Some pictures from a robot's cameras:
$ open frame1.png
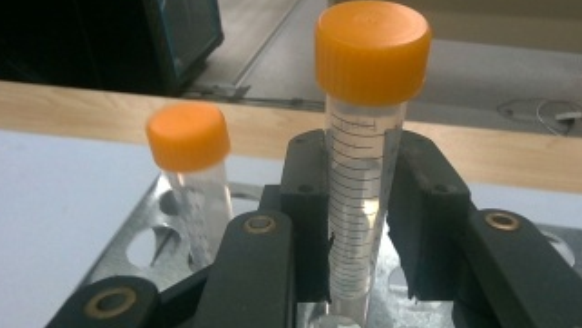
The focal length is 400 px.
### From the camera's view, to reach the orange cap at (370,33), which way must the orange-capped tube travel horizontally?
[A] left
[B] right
B

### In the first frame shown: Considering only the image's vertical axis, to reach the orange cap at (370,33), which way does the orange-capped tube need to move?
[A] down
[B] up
B

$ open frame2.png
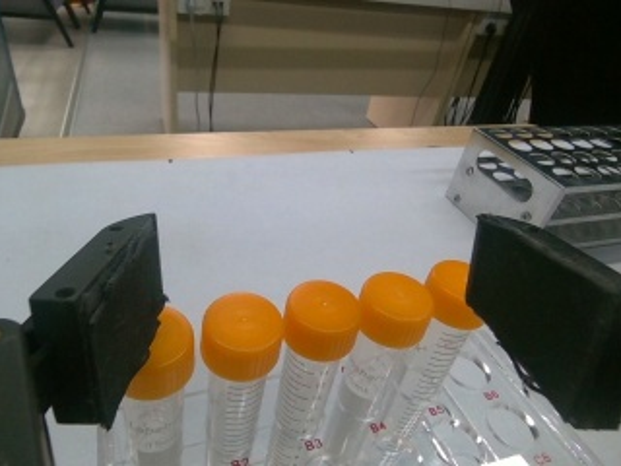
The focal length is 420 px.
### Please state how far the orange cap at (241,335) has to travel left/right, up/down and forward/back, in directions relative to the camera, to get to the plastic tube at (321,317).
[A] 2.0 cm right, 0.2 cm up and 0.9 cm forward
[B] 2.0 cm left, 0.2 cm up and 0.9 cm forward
A

